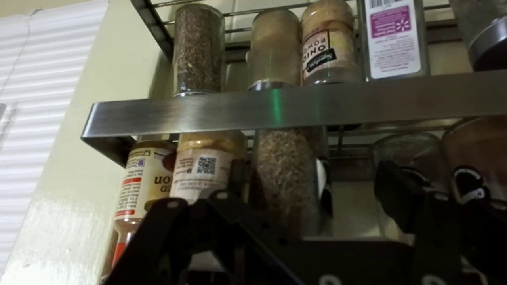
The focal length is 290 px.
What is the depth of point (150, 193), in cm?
18.2
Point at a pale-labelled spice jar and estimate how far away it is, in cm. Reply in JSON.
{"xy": [201, 170], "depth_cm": 15.7}
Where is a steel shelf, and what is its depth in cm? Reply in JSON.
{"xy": [292, 112], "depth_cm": 15.0}
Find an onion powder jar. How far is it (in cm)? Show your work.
Pixel: (330, 43)
Edge pixels: (301, 44), (353, 39)
Apparent size = sqrt((353 - 301)**2 + (44 - 39)**2) = 52 px
True size ~ 3.9 cm
Distance from the camera = focal length * true size / apparent size = 290 * 3.9 / 52 = 21.8 cm
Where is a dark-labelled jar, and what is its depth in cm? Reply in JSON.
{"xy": [471, 174], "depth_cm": 15.7}
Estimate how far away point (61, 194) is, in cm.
23.3
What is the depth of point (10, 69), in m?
0.479
